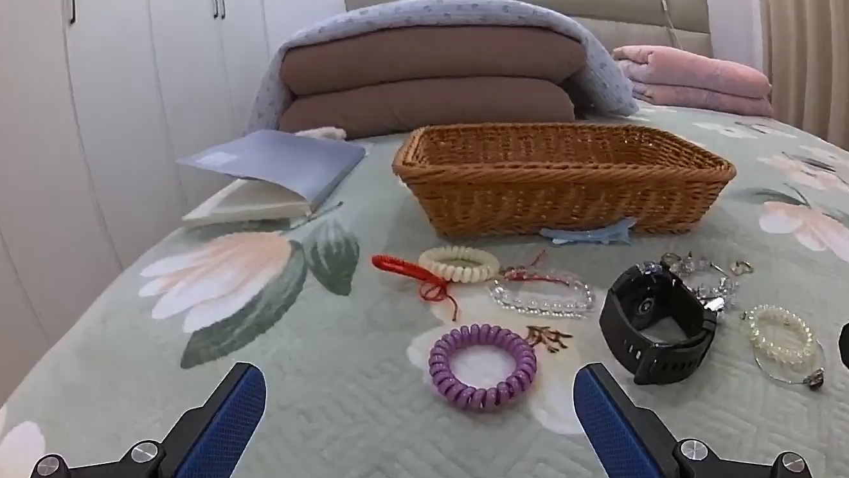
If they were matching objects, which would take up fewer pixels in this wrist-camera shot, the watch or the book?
The book

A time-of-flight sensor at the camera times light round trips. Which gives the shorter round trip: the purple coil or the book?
The purple coil

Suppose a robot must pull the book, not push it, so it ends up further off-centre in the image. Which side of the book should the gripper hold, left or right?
Left

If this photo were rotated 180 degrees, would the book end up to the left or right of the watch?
Right

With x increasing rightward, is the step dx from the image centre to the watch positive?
Yes

